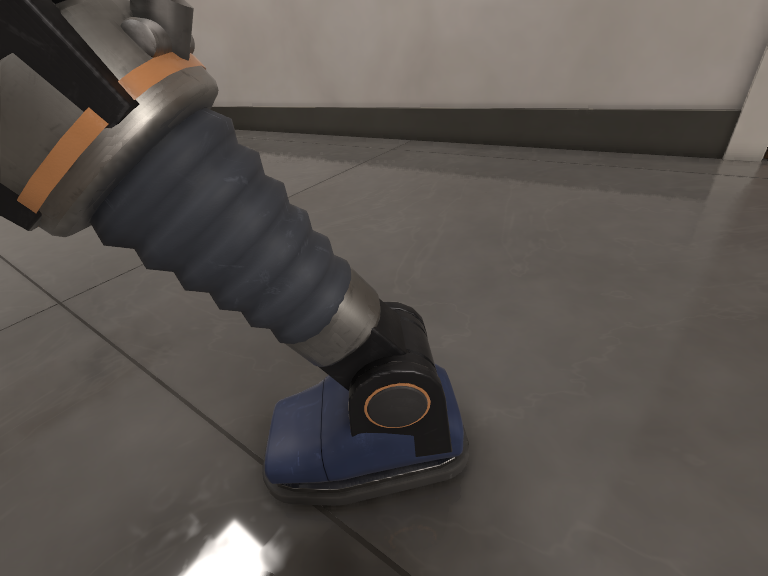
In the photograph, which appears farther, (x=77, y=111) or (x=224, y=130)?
(x=224, y=130)

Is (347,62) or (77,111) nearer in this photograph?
(77,111)

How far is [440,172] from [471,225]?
0.357 metres

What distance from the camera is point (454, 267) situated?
24.53 inches

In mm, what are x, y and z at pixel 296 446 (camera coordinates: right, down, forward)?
(-73, 132, 313)

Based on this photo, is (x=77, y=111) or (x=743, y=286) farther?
(x=743, y=286)

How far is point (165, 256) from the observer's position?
19.5 centimetres

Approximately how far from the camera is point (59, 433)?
1.362ft

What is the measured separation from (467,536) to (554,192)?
759 millimetres

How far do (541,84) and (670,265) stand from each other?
2.443 feet

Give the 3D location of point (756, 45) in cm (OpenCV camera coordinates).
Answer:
(79.9, -52.0, 80.7)

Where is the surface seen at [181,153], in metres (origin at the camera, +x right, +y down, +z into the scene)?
(-0.094, -0.063, 0.175)

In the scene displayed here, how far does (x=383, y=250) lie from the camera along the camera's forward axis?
27.43 inches

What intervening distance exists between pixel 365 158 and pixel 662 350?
40.44 inches

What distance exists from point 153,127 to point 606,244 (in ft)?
2.208

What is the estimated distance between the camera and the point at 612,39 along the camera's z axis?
93.7 centimetres

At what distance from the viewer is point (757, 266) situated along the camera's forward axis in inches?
21.45

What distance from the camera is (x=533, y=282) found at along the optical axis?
56.6 cm

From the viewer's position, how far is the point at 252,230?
7.82 inches

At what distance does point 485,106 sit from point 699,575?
121.6cm

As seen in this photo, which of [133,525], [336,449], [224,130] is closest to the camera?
[224,130]

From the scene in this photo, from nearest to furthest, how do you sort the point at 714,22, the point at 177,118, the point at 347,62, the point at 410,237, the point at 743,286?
the point at 177,118
the point at 743,286
the point at 410,237
the point at 714,22
the point at 347,62

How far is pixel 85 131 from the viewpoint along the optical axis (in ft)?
0.494
